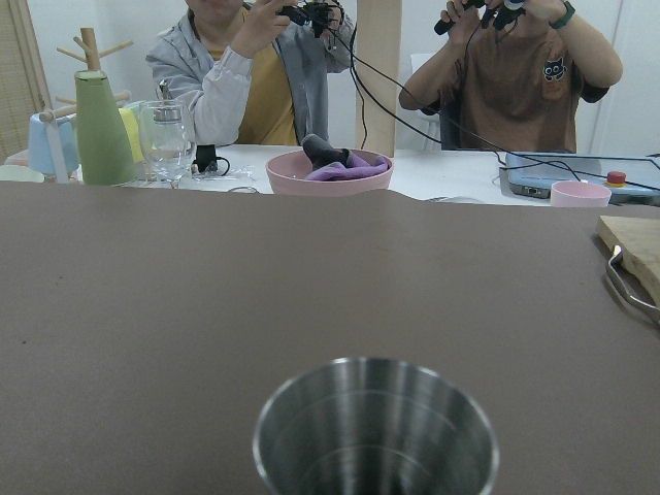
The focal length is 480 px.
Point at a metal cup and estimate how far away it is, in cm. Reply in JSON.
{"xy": [358, 425], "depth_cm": 11.9}
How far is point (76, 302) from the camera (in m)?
0.360
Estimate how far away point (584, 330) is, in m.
0.324
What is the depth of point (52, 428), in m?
0.248
